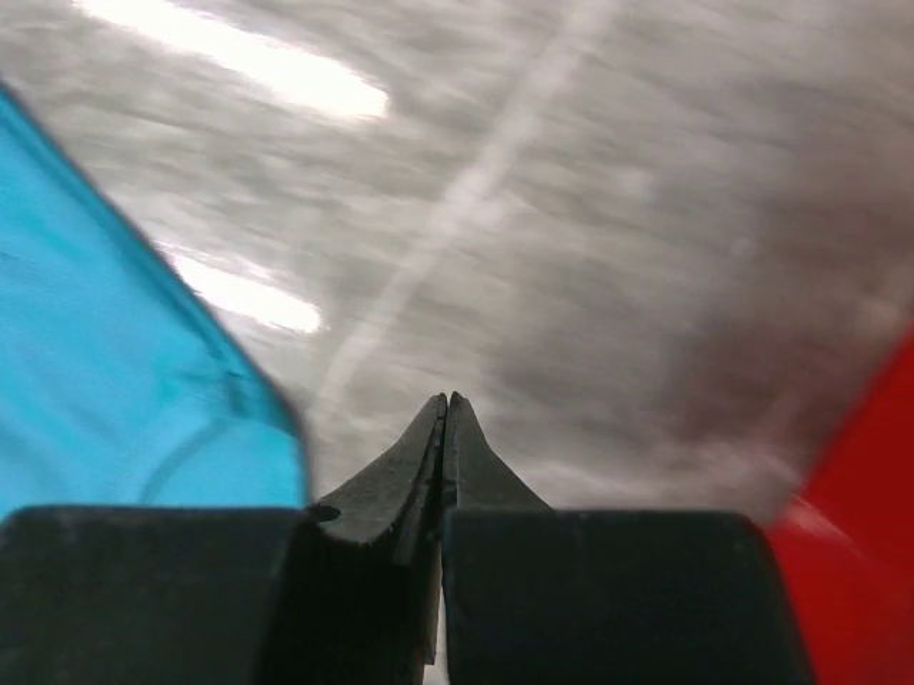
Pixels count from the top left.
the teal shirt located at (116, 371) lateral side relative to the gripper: left
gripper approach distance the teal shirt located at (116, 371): 23 mm
